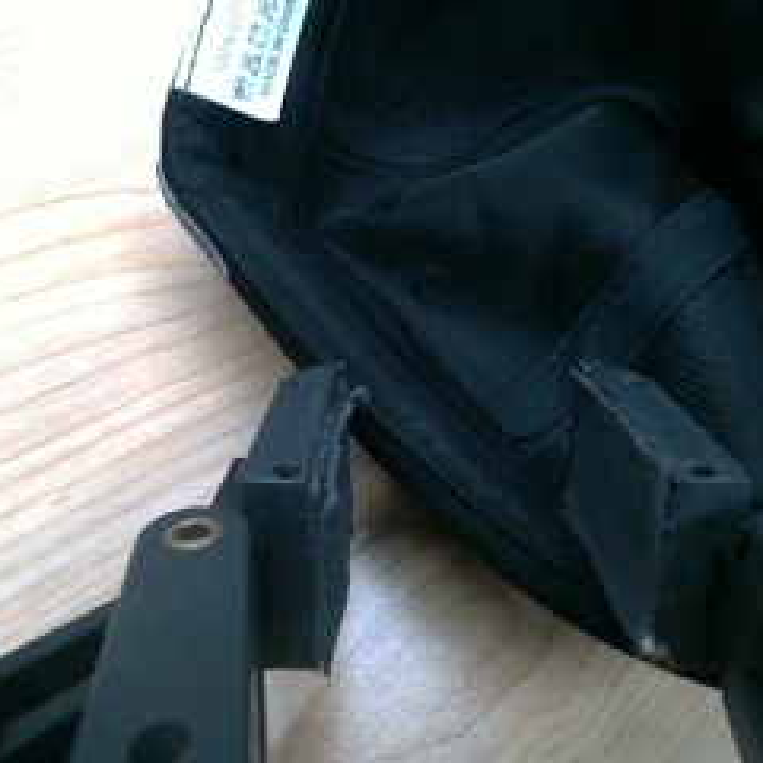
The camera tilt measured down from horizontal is 56 deg.
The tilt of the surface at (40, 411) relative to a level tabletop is 0 deg.
